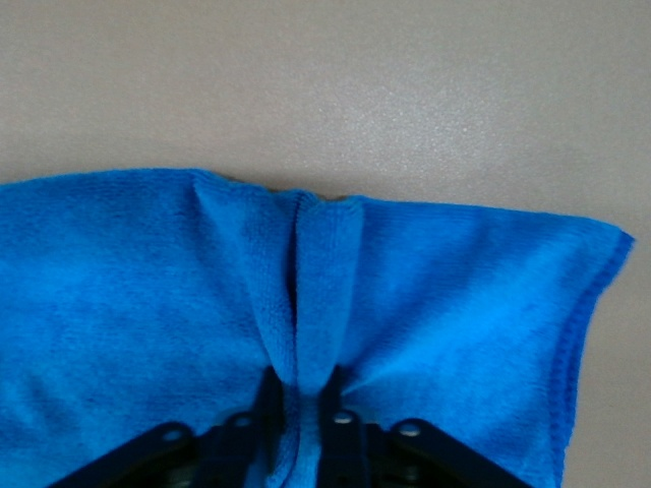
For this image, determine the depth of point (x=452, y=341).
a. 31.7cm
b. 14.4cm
b. 14.4cm
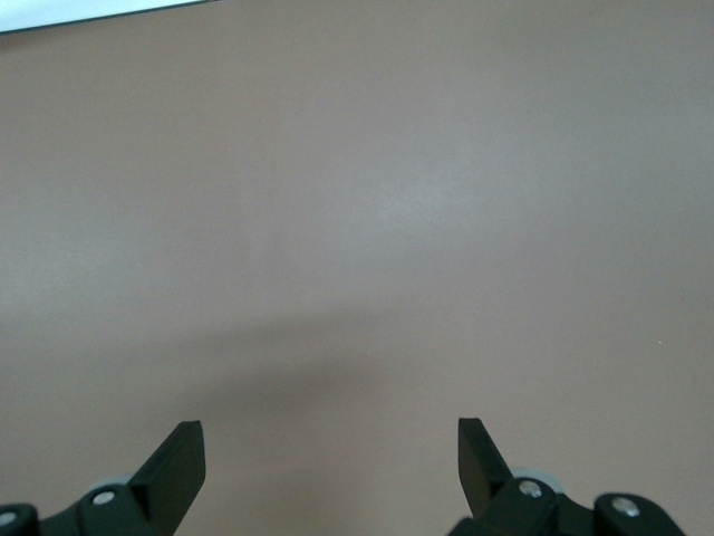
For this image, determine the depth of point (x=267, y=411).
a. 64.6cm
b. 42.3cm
a. 64.6cm
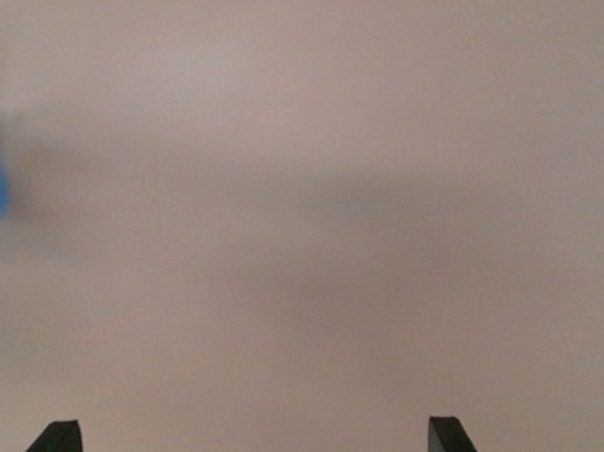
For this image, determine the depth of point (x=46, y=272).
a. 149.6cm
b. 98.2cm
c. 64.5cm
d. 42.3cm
c. 64.5cm
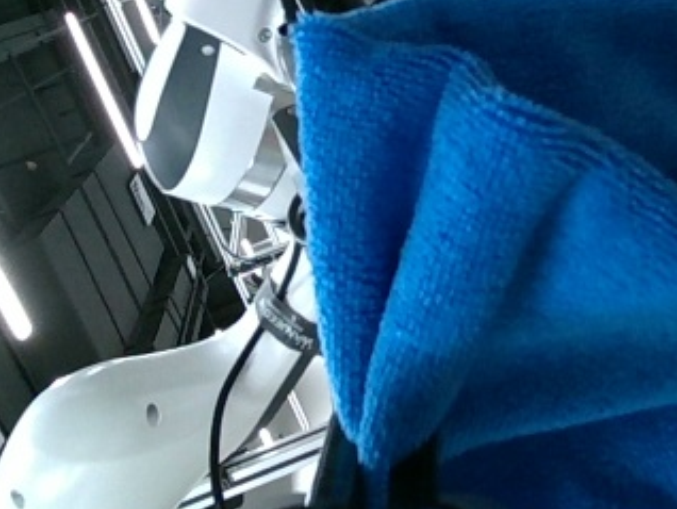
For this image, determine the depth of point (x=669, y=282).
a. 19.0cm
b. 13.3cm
b. 13.3cm
